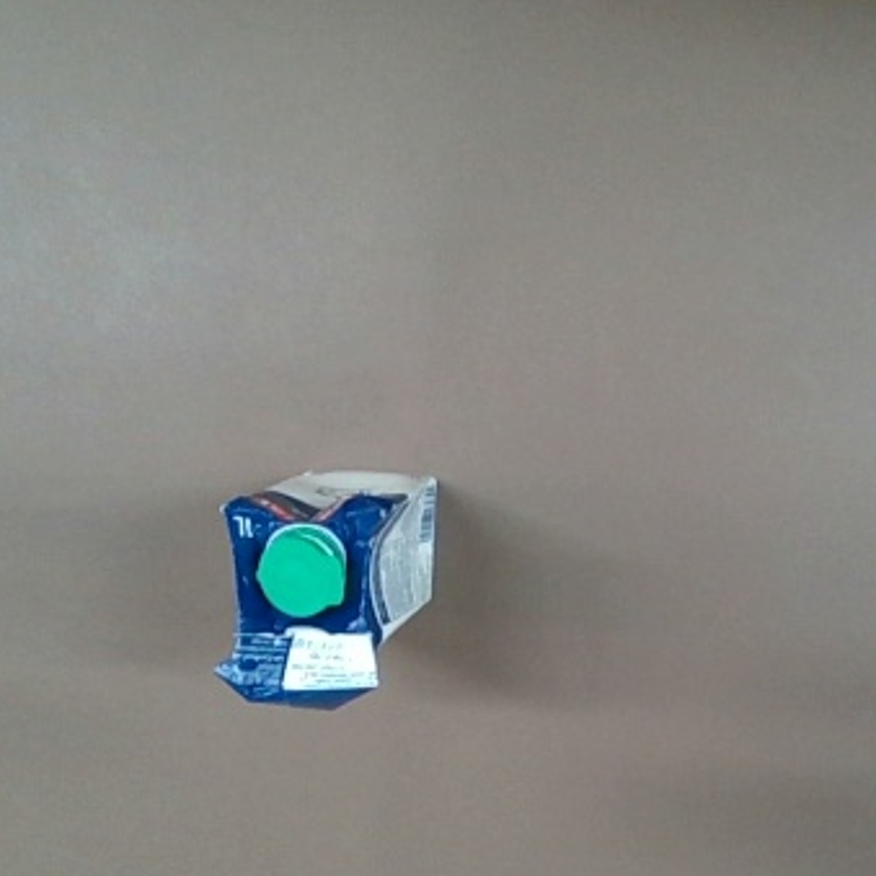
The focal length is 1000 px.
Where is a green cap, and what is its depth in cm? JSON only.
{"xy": [303, 562], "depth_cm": 36.0}
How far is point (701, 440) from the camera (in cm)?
55.5
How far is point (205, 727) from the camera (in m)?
0.58
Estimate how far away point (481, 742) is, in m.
0.58
